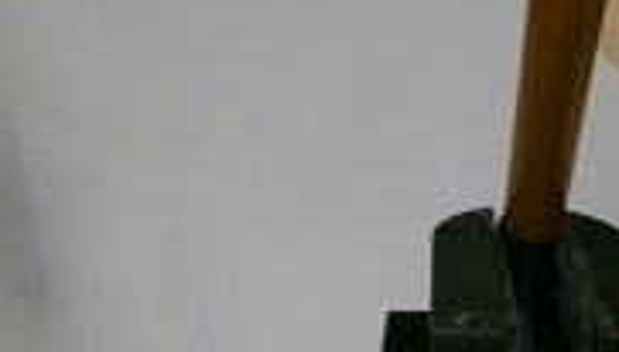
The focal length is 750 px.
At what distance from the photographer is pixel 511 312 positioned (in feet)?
0.254

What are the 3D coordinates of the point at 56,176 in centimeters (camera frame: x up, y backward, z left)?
(-0.1, -40.7, 12.5)

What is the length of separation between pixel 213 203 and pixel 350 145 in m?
0.073

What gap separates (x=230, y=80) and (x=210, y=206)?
0.269ft

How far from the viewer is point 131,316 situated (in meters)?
0.350

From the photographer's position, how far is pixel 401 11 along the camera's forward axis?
42.7 cm

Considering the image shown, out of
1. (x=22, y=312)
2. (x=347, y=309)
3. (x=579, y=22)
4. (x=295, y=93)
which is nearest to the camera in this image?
(x=579, y=22)

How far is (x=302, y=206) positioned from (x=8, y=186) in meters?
0.153

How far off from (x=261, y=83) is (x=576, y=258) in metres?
0.339

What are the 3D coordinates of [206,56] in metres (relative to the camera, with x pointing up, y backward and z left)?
(0.066, -0.437, 0.054)

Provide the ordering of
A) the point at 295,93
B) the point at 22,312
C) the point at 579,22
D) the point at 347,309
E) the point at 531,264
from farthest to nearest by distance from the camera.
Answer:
the point at 295,93, the point at 22,312, the point at 347,309, the point at 531,264, the point at 579,22

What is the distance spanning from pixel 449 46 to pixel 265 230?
145 mm

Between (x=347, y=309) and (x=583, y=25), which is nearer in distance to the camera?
(x=583, y=25)

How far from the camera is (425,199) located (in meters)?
0.351

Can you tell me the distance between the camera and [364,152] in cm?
37.6

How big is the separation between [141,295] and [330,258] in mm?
87

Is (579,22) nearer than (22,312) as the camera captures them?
Yes

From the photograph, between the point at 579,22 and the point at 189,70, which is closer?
the point at 579,22

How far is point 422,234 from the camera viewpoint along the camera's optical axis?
34.1 cm

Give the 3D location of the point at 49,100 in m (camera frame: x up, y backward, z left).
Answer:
(0.040, -0.438, 0.137)

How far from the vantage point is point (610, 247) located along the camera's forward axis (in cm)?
8.9

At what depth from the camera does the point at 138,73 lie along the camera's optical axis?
43.8 centimetres

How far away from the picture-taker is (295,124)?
395 millimetres
